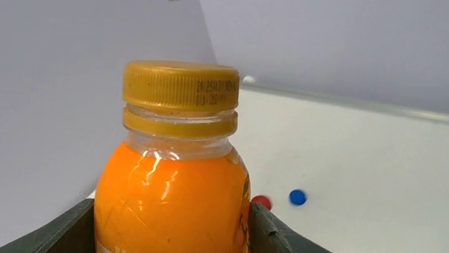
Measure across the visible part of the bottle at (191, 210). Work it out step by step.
Actual size ≈ 5.4 cm
Endpoints: (94, 210), (247, 210)
Size in pixels = 247 - 94 = 153 px
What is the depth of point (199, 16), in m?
0.966
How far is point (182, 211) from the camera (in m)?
0.111
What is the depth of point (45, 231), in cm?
10.5
